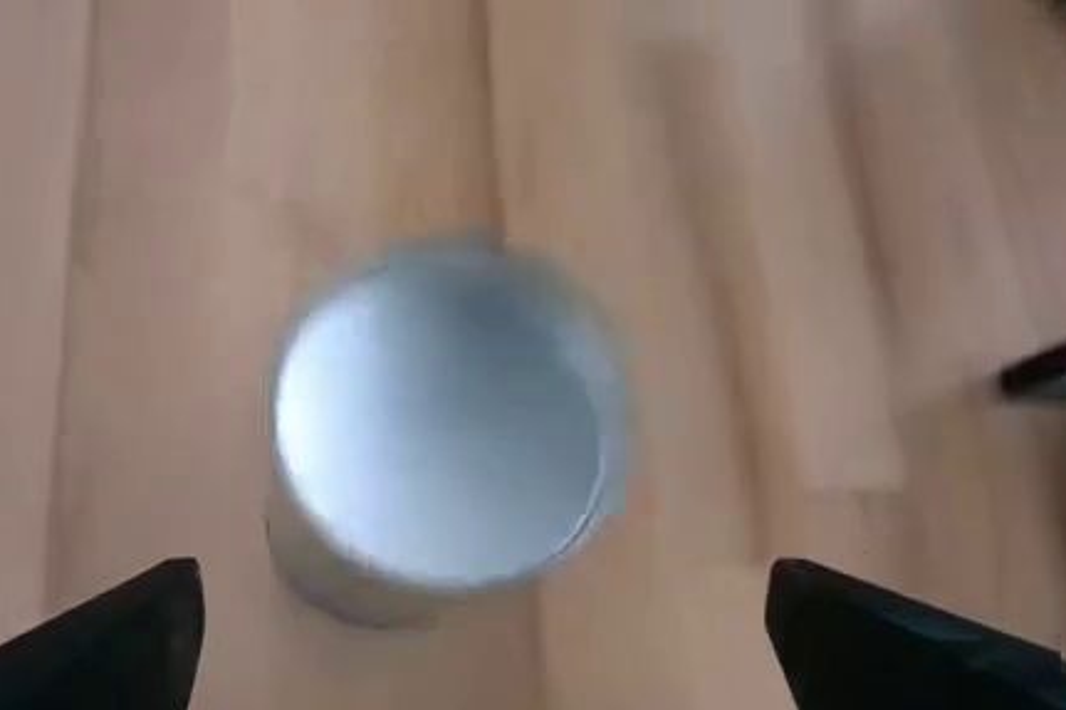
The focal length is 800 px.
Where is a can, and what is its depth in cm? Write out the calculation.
Position in the image: (446, 406)
Endpoints: (273, 434), (624, 434)
Size in pixels = 624 - 273 = 351 px
Actual size ≈ 6.2 cm
Distance = focal length * actual size / size in pixels = 800 * 6.2 / 351 = 14.1 cm
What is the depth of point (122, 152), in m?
0.245
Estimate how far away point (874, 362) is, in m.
0.275
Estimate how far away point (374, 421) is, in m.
0.137
